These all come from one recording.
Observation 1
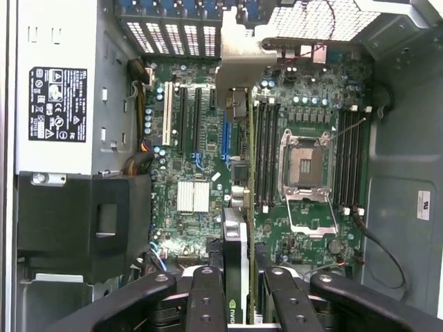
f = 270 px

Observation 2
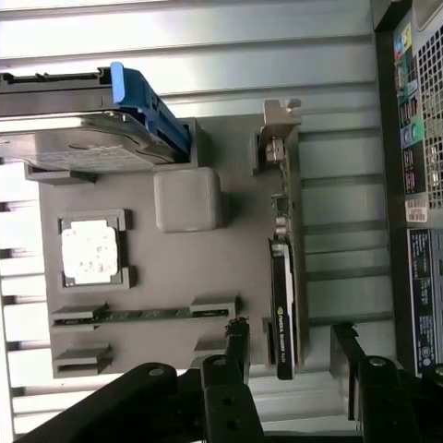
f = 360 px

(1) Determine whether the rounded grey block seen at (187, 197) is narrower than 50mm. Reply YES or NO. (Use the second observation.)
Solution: YES.
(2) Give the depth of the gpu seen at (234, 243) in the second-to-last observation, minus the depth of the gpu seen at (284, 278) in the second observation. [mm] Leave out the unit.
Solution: -99
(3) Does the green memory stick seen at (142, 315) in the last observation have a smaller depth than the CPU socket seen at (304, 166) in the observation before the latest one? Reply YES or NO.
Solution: YES.
